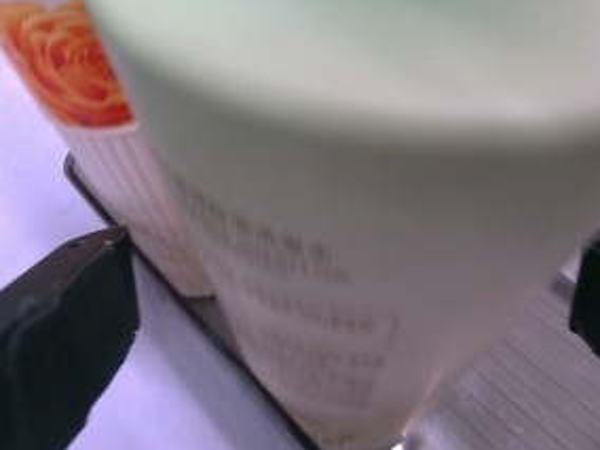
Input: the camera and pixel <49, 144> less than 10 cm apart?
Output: Nope.
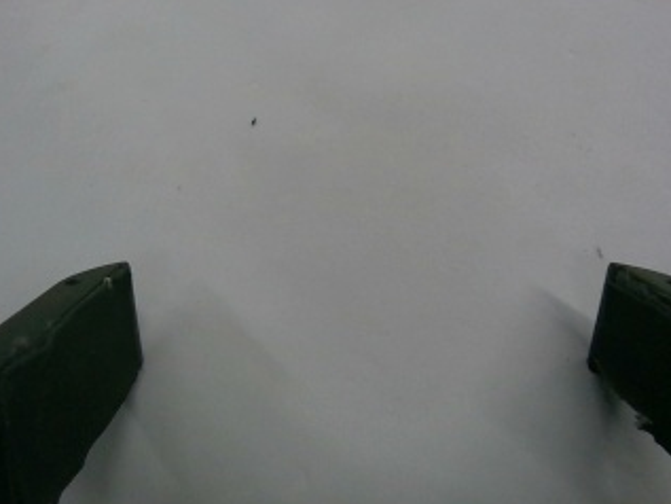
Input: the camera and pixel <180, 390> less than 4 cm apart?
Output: Nope.
